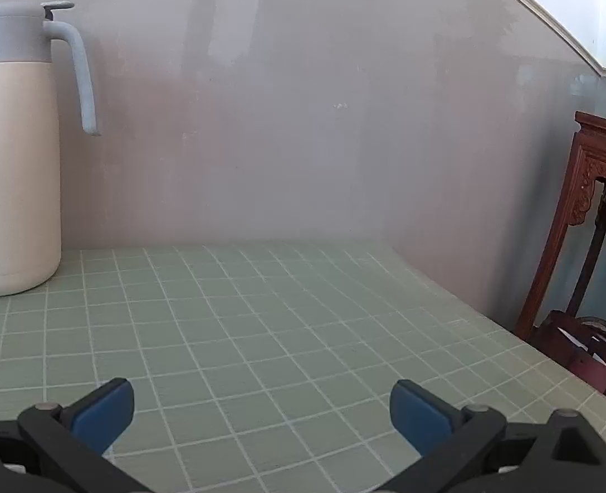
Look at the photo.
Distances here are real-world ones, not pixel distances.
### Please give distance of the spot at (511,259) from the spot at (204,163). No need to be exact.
About 74 centimeters, straight-line.

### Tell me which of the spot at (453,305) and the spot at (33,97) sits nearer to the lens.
The spot at (33,97) is closer.

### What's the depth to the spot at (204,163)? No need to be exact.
The spot at (204,163) sits about 48 centimeters away.

